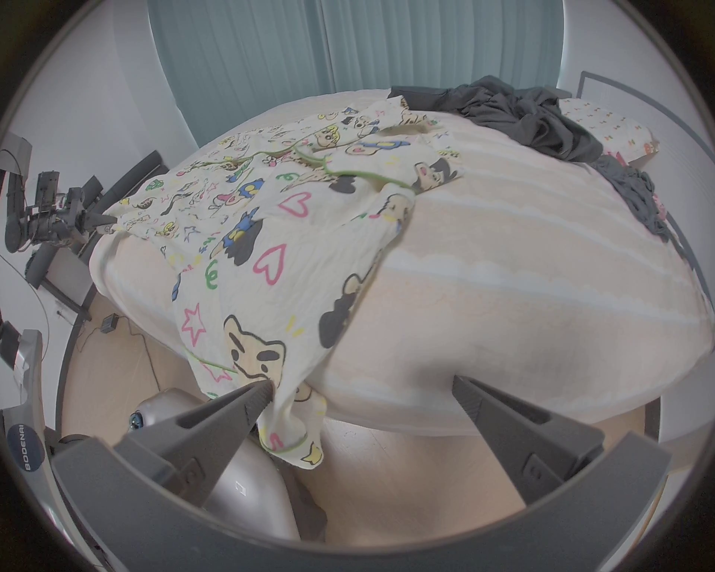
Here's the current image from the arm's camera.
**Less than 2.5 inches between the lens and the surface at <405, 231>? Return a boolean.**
False

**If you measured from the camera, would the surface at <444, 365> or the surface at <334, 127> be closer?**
The surface at <444, 365>

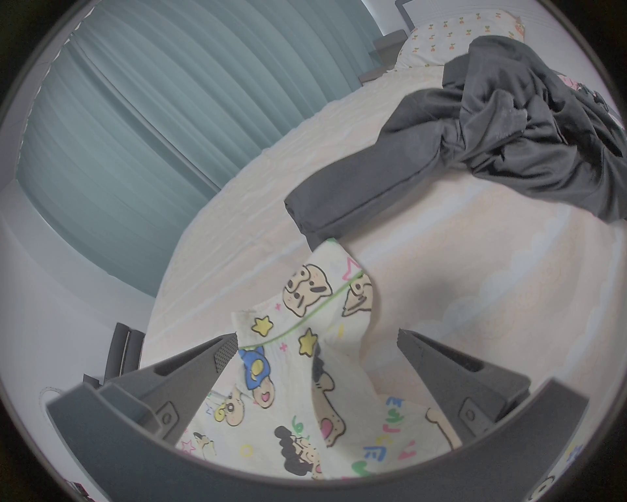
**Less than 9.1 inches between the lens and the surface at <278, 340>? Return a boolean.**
True

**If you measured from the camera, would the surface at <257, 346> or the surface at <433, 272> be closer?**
The surface at <433, 272>

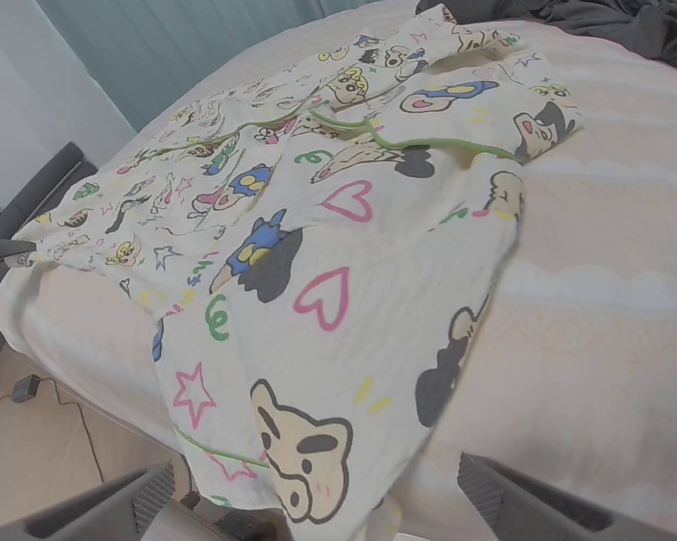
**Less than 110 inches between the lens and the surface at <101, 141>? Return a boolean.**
True

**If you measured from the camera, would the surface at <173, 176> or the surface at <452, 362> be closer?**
The surface at <452, 362>

